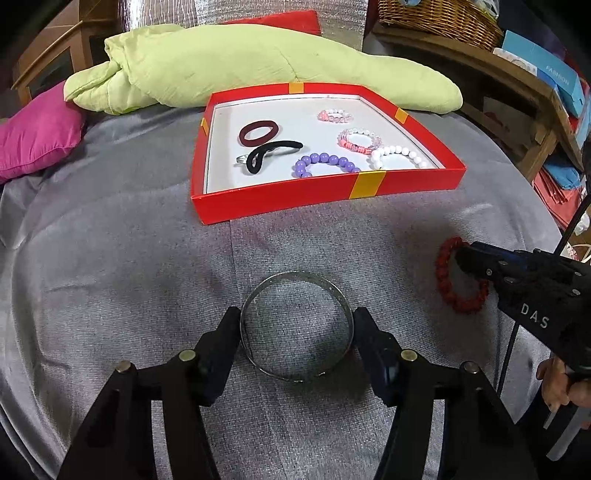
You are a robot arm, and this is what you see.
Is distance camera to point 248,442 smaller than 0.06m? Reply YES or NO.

NO.

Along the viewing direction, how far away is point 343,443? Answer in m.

0.088m.

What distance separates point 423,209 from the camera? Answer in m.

0.179m.

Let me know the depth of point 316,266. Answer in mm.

145mm.

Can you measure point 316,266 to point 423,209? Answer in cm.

11.8cm.

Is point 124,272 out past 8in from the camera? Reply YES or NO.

NO.

